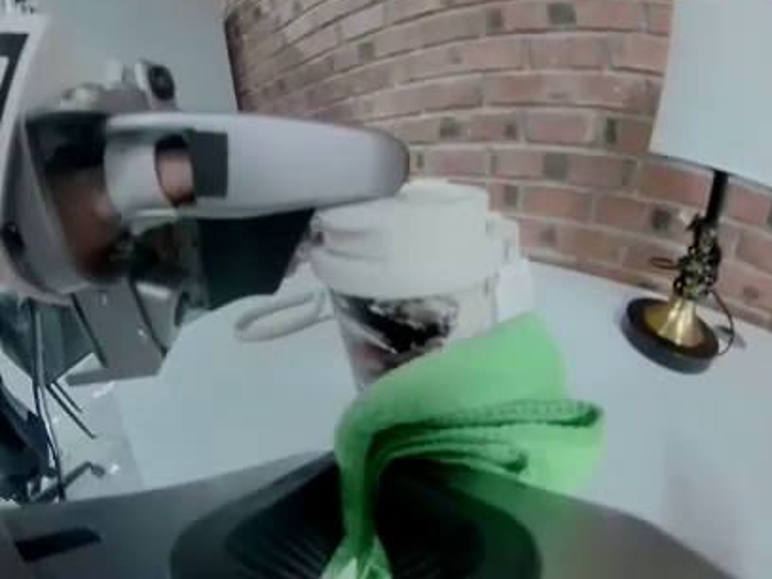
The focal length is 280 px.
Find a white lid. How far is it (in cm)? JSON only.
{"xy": [425, 242], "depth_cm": 8.4}
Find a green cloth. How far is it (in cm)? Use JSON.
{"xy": [433, 397], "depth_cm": 8.8}
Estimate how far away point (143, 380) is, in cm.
32.5
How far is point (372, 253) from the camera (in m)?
0.087
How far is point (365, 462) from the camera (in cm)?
9.6
